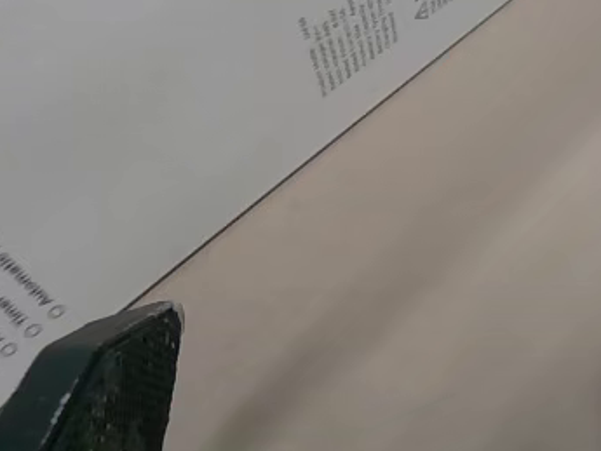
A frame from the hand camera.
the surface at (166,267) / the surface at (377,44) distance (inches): 3
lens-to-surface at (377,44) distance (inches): 8
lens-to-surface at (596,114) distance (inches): 7
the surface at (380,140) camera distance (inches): 8
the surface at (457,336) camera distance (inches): 6
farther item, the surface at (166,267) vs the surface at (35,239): surface at (166,267)
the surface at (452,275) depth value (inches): 6
